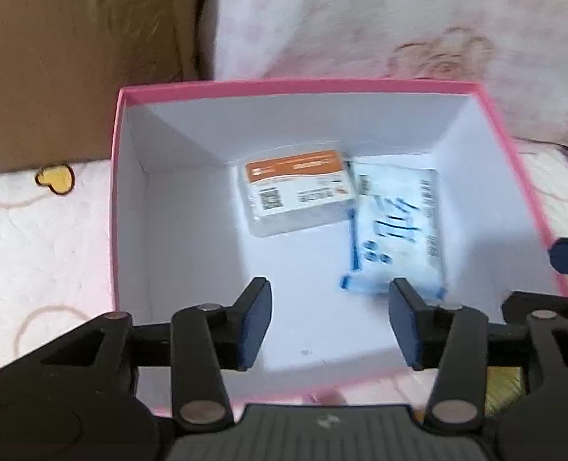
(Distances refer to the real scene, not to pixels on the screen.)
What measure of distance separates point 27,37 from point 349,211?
0.933 feet

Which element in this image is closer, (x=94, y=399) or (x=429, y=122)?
(x=94, y=399)

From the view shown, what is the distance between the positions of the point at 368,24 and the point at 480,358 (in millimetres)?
281

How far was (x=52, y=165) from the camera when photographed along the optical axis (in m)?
0.349

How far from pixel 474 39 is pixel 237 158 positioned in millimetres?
226

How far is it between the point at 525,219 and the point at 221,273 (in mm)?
236

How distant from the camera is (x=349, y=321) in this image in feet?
1.079

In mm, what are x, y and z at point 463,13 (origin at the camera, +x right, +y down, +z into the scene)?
(140, -171, 290)

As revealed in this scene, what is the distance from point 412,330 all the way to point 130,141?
0.252 meters

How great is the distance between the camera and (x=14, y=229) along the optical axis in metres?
0.322

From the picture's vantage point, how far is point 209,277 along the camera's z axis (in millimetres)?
330

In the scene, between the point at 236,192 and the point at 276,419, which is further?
the point at 236,192

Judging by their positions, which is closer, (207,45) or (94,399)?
(94,399)

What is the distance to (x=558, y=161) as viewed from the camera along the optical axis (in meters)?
0.428

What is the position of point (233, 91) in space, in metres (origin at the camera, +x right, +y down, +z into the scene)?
(-0.036, -0.095, 0.286)

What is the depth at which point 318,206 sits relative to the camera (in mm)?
335

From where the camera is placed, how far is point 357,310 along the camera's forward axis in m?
0.332

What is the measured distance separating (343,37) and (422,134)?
121 mm

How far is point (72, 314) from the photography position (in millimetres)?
304

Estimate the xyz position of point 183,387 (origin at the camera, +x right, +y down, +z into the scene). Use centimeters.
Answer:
(-1.9, 2.8, 7.4)

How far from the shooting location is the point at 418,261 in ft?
1.076
